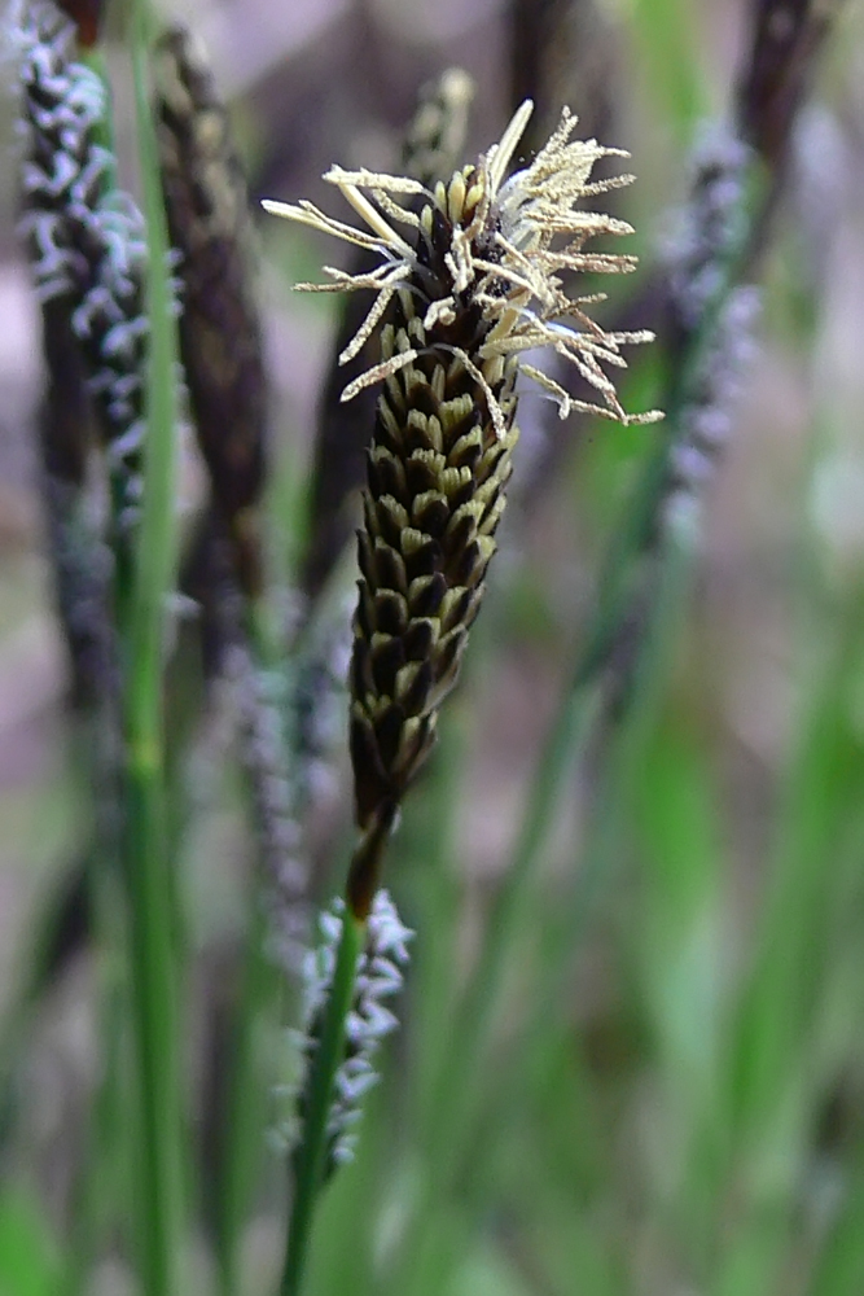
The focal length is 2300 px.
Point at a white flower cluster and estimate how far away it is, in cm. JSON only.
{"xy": [694, 309], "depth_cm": 8.6}
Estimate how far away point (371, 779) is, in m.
0.063
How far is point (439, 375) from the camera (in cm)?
5.6
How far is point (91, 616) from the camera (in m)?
0.094
